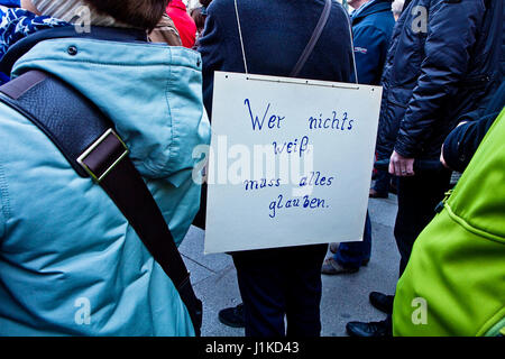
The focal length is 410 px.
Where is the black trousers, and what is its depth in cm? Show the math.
Pixel: (418, 208)
Edge pixels: (400, 275), (432, 172)
Apparent size = √((432 − 400)² + (275 − 172)²) = 108 px
Physical size ≈ 32.0 cm
Depth = focal length × physical size ÷ apparent size = 410 × 32.0 ÷ 108 = 121.5 cm
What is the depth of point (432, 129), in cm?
114.6
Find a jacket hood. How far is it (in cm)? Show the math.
Pixel: (136, 94)
Edge pixels: (44, 40), (208, 141)
Apparent size = √((208 − 44)² + (141 − 40)²) = 193 px
Physical size ≈ 28.5 cm
Depth = focal length × physical size ÷ apparent size = 410 × 28.5 ÷ 193 = 60.5 cm
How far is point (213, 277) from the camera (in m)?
1.746
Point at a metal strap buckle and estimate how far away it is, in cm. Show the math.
Pixel: (103, 155)
Edge pixels: (88, 173), (119, 137)
Apparent size = √((119 − 88)² + (173 − 137)²) = 48 px
Physical size ≈ 6.7 cm
Depth = focal length × physical size ÷ apparent size = 410 × 6.7 ÷ 48 = 57.2 cm
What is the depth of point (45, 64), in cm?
55.7
